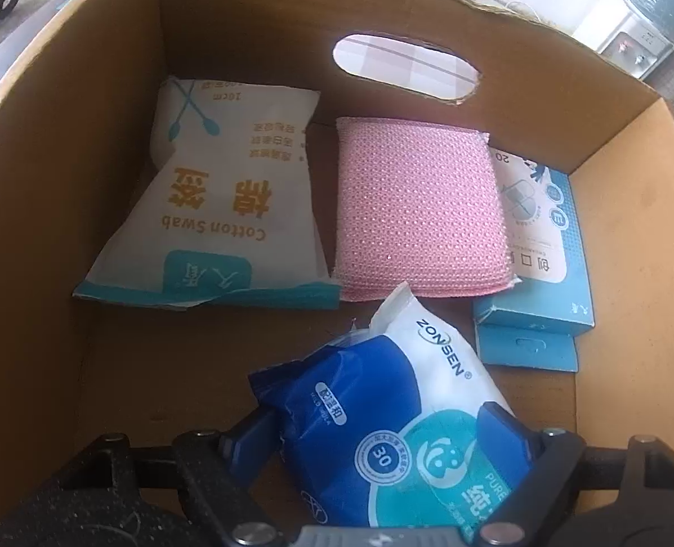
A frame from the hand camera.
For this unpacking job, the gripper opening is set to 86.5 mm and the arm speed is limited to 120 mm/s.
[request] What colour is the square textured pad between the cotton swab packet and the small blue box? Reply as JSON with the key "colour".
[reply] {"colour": "pink"}
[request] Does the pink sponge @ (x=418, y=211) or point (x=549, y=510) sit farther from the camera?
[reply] The pink sponge @ (x=418, y=211)
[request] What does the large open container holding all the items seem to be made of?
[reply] Brown cardboard
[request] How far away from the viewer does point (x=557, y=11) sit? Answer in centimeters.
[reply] 133.7 cm
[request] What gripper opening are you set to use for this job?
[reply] 86.5 mm
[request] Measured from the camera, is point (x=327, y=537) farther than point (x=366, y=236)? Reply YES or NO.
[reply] NO
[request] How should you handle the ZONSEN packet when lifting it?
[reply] Grip its soft body gently from both sides so the packet isn't crushed or torn.
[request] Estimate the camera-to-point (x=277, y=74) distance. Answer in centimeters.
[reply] 19.9 cm
